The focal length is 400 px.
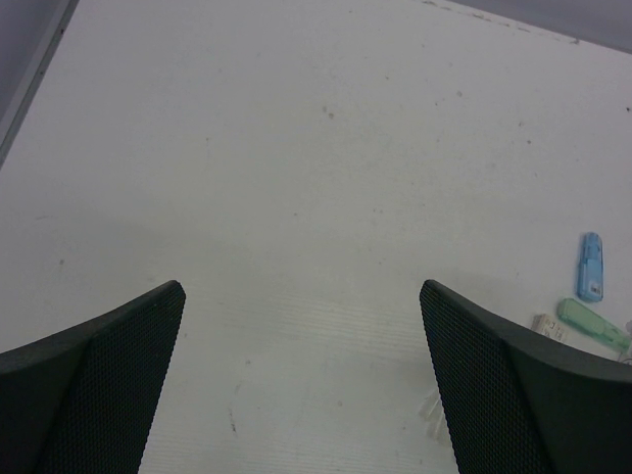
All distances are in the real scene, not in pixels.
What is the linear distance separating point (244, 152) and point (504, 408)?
0.385m

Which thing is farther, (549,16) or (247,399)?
(549,16)

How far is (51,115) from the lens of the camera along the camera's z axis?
0.402 meters

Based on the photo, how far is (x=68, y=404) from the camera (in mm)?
81

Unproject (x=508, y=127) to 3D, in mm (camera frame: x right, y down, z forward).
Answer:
(248, -141, 509)

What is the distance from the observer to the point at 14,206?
36.7 centimetres

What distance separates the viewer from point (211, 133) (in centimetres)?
42.9

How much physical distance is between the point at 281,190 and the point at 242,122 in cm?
9.1

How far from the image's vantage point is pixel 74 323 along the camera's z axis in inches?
13.58

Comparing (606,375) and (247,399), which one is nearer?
(606,375)

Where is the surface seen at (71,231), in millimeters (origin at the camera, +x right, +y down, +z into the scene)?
(-227, -5, 369)

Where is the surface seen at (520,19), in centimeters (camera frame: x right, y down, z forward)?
(30.6, -32.5, 59.3)

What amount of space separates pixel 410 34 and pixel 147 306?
533mm

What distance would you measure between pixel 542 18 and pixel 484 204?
0.352 metres

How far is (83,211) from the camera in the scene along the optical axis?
1.238ft

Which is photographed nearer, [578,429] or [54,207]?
[578,429]

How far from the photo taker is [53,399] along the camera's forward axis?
3.03 inches

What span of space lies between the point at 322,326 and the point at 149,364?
273 mm

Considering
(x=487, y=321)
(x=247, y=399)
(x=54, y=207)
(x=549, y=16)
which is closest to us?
(x=487, y=321)

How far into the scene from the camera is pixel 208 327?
0.364 m

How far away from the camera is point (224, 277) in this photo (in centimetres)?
38.2

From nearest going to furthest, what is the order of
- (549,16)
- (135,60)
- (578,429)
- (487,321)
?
(578,429), (487,321), (135,60), (549,16)

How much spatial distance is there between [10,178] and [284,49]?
0.322 metres
